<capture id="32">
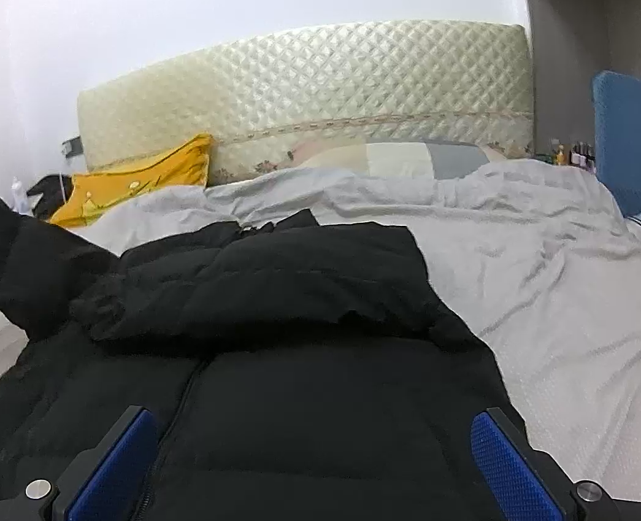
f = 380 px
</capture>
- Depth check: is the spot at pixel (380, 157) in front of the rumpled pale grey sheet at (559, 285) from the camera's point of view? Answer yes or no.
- No.
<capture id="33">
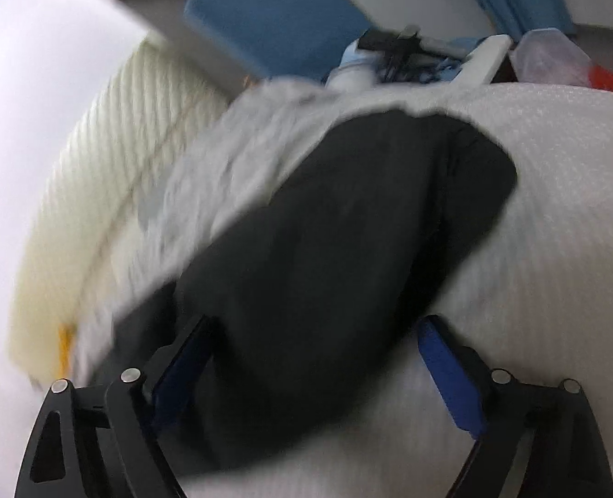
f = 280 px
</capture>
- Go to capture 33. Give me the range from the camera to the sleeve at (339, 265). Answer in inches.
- 4.6 in.
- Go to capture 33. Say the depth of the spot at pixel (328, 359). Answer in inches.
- 4.0 in.
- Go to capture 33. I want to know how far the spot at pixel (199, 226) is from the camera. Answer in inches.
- 14.9 in.
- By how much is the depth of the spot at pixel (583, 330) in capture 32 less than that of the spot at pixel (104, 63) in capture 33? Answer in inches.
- 12.9 in.
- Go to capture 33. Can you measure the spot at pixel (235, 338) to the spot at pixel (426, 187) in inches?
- 4.1 in.
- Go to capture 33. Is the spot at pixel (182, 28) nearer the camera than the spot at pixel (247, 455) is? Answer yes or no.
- No.
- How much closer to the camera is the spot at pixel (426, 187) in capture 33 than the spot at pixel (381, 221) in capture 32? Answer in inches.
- 24.4 in.
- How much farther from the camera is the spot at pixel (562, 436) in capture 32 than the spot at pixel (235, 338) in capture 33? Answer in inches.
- 5.3 in.
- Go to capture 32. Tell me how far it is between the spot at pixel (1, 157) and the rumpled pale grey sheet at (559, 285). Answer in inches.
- 80.9 in.
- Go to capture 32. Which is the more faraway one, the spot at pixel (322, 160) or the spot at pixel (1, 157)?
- The spot at pixel (1, 157).
